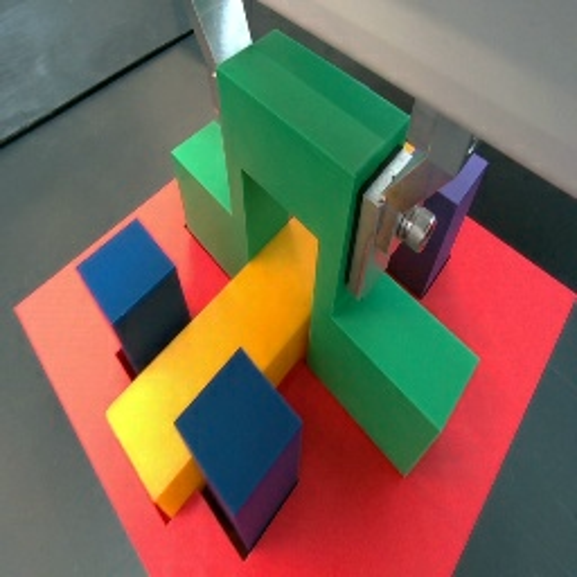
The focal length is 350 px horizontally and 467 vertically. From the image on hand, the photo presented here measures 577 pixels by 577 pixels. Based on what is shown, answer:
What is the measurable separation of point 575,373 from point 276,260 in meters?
0.217

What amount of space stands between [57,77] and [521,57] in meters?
0.438

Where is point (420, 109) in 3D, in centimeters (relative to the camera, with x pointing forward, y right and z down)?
(9.3, 3.7, -3.6)

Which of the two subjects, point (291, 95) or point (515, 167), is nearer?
point (291, 95)

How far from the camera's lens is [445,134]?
8.9 cm

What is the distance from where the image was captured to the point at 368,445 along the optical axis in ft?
0.537

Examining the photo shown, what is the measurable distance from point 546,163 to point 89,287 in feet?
0.478

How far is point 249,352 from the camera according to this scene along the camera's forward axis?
155mm

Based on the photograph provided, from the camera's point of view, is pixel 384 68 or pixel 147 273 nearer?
pixel 384 68

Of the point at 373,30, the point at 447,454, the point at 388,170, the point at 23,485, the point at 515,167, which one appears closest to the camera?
the point at 373,30

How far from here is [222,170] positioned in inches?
7.16

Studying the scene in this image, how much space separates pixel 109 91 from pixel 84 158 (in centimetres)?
8.6

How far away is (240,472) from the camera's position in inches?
4.19

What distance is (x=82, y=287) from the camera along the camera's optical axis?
0.206 metres

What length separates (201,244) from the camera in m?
0.216

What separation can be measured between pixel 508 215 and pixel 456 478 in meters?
0.189

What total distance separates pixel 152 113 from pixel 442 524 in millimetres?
370

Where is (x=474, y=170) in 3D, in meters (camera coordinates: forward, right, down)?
(0.165, 0.091, -0.042)

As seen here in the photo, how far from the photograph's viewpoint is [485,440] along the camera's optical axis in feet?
0.536

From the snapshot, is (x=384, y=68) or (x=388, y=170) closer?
(x=384, y=68)

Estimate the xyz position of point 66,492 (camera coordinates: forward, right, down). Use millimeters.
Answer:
(207, -128, 91)

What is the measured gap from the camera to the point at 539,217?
0.854 feet

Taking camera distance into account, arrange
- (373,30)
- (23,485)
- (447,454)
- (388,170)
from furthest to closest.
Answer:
(23,485), (447,454), (388,170), (373,30)
